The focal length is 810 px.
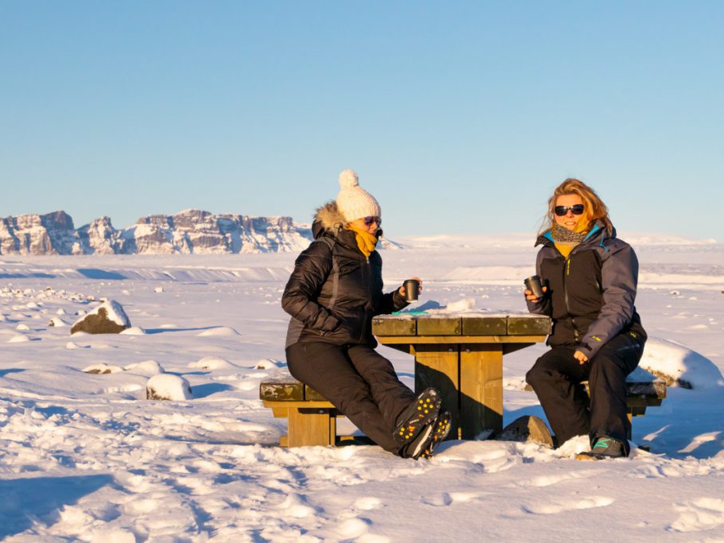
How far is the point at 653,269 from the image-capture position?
2334 inches

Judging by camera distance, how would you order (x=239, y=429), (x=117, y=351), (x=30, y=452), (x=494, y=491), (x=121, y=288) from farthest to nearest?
(x=121, y=288)
(x=117, y=351)
(x=239, y=429)
(x=30, y=452)
(x=494, y=491)

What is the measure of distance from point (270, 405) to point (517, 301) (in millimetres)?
21191

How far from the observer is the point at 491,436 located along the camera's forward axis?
471 cm

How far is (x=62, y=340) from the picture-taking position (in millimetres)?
10873

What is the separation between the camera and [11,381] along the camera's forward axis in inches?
271

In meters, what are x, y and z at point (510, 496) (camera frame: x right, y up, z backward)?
(0.61, -0.93, -3.35)

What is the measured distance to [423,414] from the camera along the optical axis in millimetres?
4092

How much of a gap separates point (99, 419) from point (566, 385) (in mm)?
3115

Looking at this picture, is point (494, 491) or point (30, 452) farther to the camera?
point (30, 452)

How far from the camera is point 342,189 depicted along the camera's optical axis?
4960mm

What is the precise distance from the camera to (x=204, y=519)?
320 cm

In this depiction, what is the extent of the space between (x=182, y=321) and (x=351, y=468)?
12.6 m

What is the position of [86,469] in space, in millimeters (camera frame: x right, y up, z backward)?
(-1395, -1001, -4081)

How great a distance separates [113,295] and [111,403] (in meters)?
26.1

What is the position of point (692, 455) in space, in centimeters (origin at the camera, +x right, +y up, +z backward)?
(189, -105, -462)

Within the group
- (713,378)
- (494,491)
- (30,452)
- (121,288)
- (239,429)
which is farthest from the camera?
(121,288)

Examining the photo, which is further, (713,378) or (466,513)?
(713,378)

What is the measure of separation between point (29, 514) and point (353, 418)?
68.3 inches

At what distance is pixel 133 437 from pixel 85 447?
1.10 ft

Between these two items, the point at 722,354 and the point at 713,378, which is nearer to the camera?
the point at 713,378

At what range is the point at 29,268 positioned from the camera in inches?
2827

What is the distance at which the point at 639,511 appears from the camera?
302 centimetres
